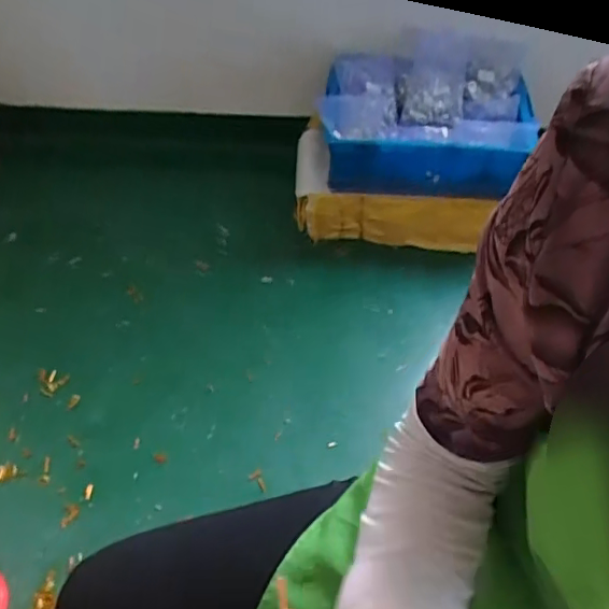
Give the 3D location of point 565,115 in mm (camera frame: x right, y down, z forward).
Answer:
(110, -79, 256)

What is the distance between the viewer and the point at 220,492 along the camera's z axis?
1.256m

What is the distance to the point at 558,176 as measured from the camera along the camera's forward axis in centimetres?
25.5

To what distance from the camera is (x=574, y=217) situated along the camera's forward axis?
25.6 centimetres

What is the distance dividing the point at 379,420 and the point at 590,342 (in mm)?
1157

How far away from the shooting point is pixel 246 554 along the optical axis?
0.618 meters

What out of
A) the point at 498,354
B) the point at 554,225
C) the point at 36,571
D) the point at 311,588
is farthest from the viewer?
the point at 36,571

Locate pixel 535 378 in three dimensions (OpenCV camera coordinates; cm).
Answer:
(12.1, 3.9, 31.8)

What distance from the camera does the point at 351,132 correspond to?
61.47 inches

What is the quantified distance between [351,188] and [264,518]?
1128 millimetres

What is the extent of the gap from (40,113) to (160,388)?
3.441ft

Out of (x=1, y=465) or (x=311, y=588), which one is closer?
(x=311, y=588)

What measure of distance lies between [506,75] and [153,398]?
1.264 m

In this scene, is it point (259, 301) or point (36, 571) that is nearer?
point (36, 571)

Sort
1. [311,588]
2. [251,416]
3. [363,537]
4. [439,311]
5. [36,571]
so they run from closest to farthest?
[363,537] < [311,588] < [36,571] < [251,416] < [439,311]

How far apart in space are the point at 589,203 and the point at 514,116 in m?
1.381

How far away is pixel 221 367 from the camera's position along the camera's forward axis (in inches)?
56.05

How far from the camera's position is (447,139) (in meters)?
1.566

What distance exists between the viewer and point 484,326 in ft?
1.074

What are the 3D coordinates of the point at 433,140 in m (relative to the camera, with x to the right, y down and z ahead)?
(0.331, -0.423, 1.566)

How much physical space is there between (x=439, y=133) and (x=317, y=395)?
2.440 feet

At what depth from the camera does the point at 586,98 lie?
25.1cm
